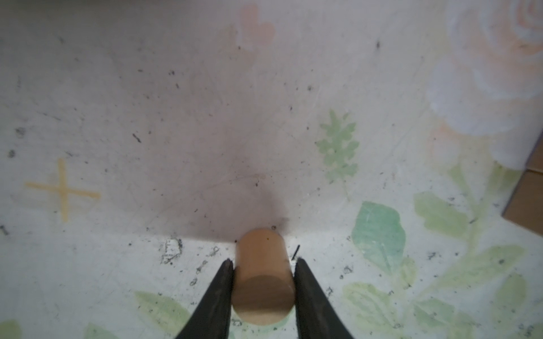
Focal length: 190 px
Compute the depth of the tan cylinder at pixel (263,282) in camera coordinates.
About 8.1 cm
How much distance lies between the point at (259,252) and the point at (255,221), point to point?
About 1.9 cm
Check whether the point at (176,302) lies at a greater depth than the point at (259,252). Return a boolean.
True
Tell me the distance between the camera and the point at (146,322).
About 12.1 cm
